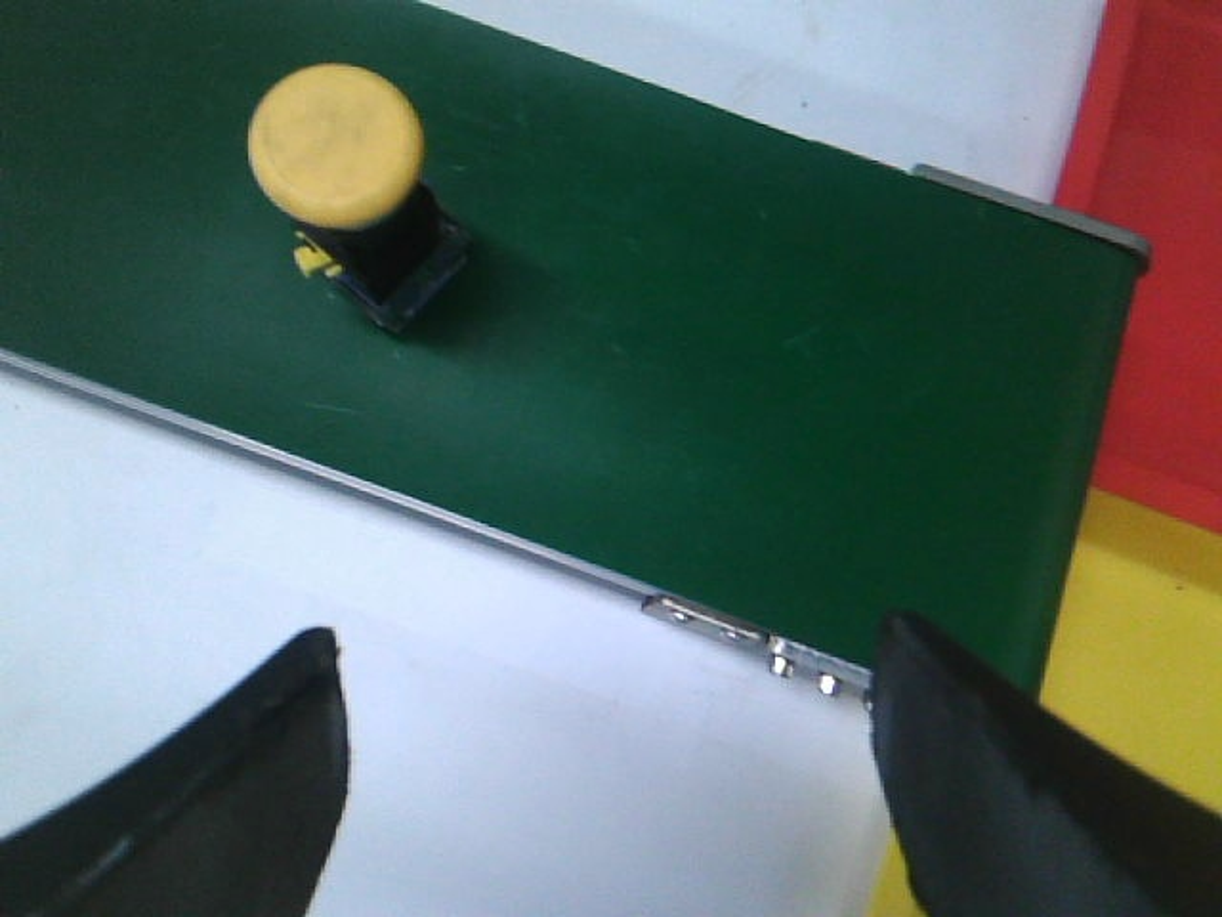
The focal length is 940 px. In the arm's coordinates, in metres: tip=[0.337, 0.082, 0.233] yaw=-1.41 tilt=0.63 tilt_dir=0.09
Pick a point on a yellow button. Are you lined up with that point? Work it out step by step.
Yellow button: pixel (354, 186)
Spot straight below the gripper: (596, 693)
Offset right in the picture ≈ -0.053 m
Offset up in the picture ≈ 0.105 m
Picture right, in the arm's axes = (cos(yaw), sin(yaw)) = (cos(-1.41), sin(-1.41)) = (0.160, -0.987)
Picture up, in the arm's axes = (-sin(yaw), cos(yaw)) = (0.987, 0.160)
Move = offset right × picture right + offset up × picture up = -0.053 × (0.160, -0.987) + 0.105 × (0.987, 0.160) = (0.095, 0.069) m
Target = tip + move = (0.337, 0.082) + (0.095, 0.069) = (0.432, 0.151) m
Distance to move = √(0.095² + 0.069²) = 0.117 m
Lined up (within 0.02 m)? 0.117 ≥ 0.02, so no
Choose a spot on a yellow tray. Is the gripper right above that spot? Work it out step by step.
Yellow tray: pixel (1146, 690)
Spot straight below the gripper: (596, 693)
Offset right in the picture ≈ 0.188 m
Offset up in the picture ≈ -0.002 m
Picture right, in the arm's axes = (cos(yaw), sin(yaw)) = (cos(-1.41), sin(-1.41)) = (0.160, -0.987)
Picture up, in the arm's axes = (-sin(yaw), cos(yaw)) = (0.987, 0.160)
Move = offset right × picture right + offset up × picture up = 0.188 × (0.160, -0.987) + (-0.002) × (0.987, 0.160) = (0.028, -0.186) m
Target = tip + move = (0.337, 0.082) + (0.028, -0.186) = (0.365, -0.104) m
Distance to move = √(0.028² + (-0.186)²) = 0.188 m
Lined up (within 0.02 m)? 0.188 ≥ 0.02, so no
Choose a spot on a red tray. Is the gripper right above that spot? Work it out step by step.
Red tray: pixel (1165, 268)
Spot straight below the gripper: (596, 693)
Offset right in the picture ≈ 0.219 m
Offset up in the picture ≈ 0.153 m
Picture right, in the arm's axes = (cos(yaw), sin(yaw)) = (cos(-1.41), sin(-1.41)) = (0.160, -0.987)
Picture up, in the arm's axes = (-sin(yaw), cos(yaw)) = (0.987, 0.160)
Move = offset right × picture right + offset up × picture up = 0.219 × (0.160, -0.987) + 0.153 × (0.987, 0.160) = (0.186, -0.192) m
Target = tip + move = (0.337, 0.082) + (0.186, -0.192) = (0.523, -0.110) m
Distance to move = √(0.186² + (-0.192)²) = 0.267 m
Lined up (within 0.02 m)? 0.267 ≥ 0.02, so no
